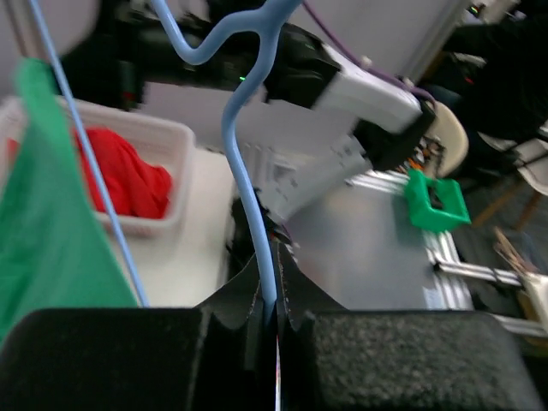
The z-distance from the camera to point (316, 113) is 81.8 centimeters.
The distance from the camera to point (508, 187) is 249.2 centimeters.
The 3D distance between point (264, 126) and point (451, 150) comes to 74.2 centimeters.
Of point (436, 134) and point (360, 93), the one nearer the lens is point (360, 93).
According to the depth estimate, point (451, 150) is 119.3 centimeters from the camera.
